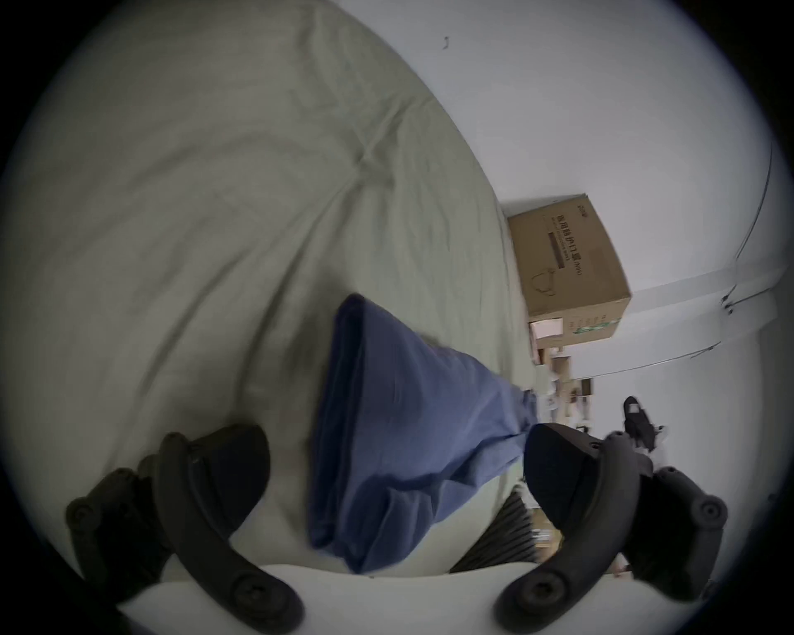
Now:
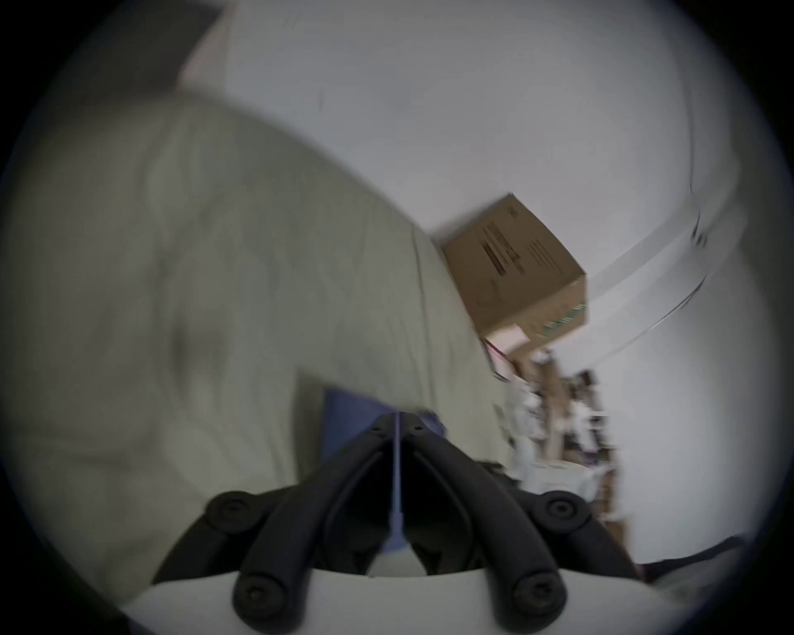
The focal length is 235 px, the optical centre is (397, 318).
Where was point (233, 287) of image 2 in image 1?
[394, 225]
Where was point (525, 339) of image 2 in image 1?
[560, 333]
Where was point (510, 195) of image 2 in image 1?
[585, 196]
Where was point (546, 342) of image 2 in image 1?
[574, 342]
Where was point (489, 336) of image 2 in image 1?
[535, 322]
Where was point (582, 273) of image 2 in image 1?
[629, 295]
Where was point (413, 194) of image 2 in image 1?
[498, 166]
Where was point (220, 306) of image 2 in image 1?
[387, 242]
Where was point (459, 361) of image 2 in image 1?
[514, 337]
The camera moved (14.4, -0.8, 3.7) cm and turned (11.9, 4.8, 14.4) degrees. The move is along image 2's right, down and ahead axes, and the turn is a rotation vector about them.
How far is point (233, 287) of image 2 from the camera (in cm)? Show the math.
In image 1: (394, 225)
Lens distortion: too large to triangulate
Estimated depth ≈ 22.6 cm
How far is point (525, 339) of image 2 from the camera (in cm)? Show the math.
In image 1: (560, 333)
Lens distortion: too large to triangulate
Estimated depth ≈ 98.7 cm
